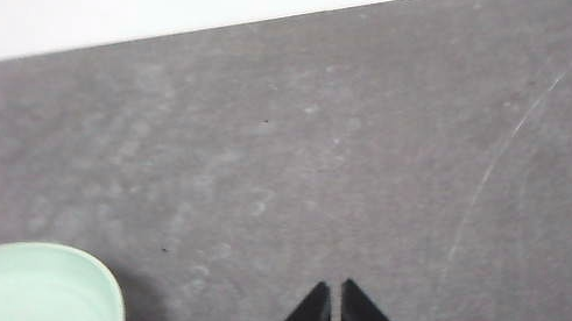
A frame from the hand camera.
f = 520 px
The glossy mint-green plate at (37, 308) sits 255 millimetres from the gripper's fingertips.
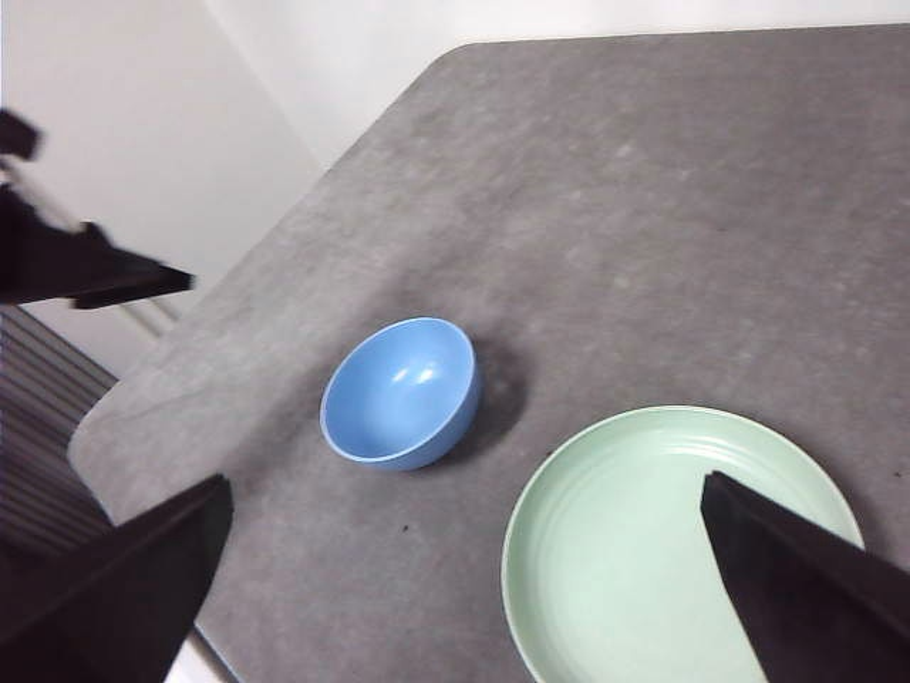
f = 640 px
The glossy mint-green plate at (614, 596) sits 303 millimetres from the gripper's fingertips.
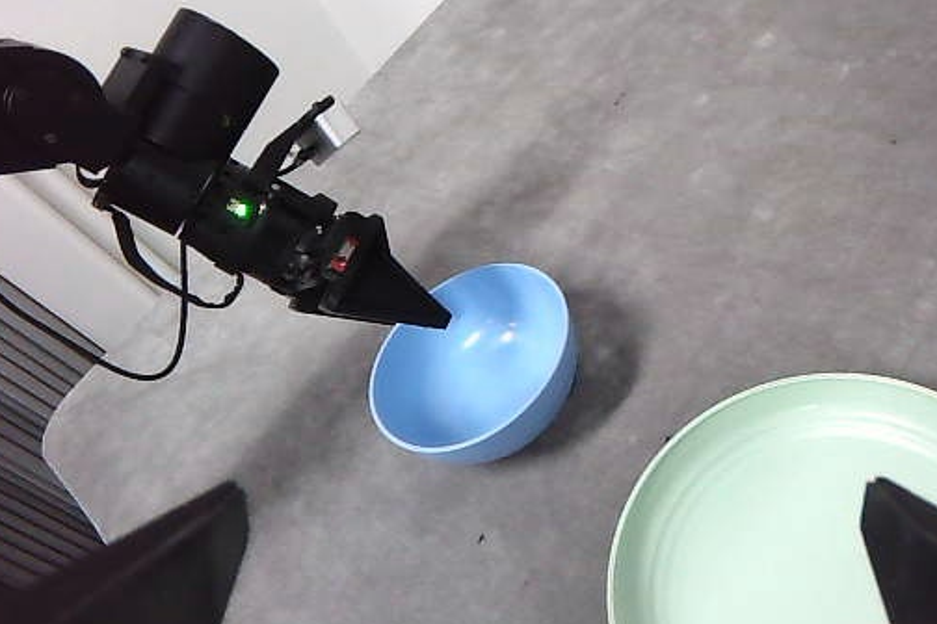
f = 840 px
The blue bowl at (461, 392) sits 417 millimetres from the gripper's fingertips.
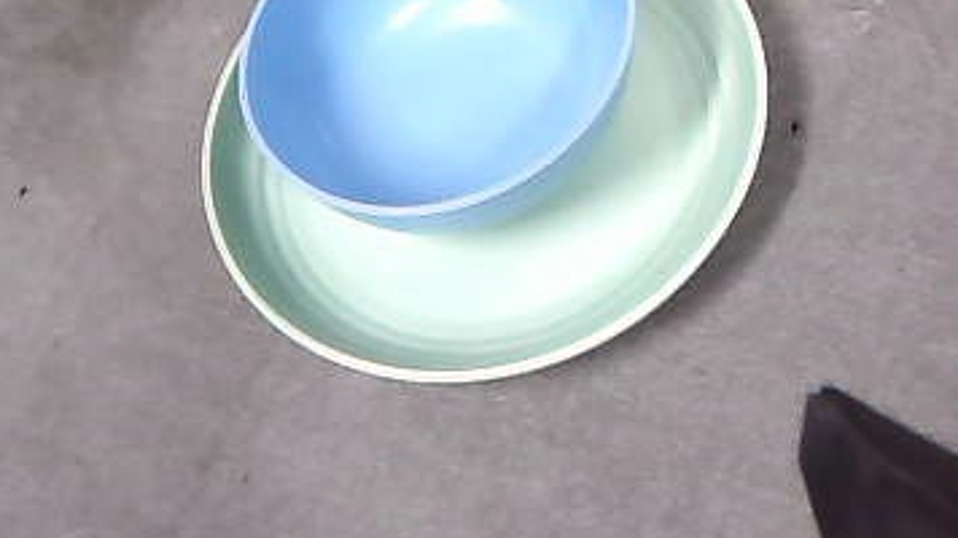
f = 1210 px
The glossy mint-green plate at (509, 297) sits 287 millimetres from the gripper's fingertips.
